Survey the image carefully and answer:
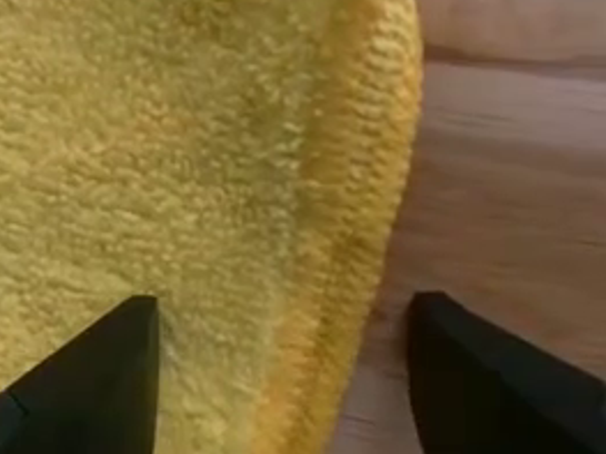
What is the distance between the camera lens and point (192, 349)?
0.342 ft

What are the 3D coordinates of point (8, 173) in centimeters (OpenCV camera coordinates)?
(-4.2, -0.8, 10.3)

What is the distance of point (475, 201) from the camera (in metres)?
0.096

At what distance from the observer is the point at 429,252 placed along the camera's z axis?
9.8cm

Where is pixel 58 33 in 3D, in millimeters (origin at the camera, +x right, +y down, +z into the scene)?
(-33, -27, 98)

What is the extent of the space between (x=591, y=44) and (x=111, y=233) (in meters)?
0.065

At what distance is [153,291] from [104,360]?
23 millimetres

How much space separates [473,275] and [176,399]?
0.145ft

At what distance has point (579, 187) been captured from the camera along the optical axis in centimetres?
9.5

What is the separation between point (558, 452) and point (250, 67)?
0.056 meters

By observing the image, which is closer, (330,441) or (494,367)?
(494,367)

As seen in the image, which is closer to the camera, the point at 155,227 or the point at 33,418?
the point at 33,418

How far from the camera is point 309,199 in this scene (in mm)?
97

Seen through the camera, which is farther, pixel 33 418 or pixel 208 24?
pixel 208 24

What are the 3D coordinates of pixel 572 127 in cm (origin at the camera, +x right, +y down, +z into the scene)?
(3.2, -1.2, 9.3)

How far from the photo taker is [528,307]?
9.9cm

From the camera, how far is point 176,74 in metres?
0.098

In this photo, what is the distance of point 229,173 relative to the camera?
0.324 ft

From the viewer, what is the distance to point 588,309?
98 millimetres

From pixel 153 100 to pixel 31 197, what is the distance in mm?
23

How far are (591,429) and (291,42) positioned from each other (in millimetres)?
55
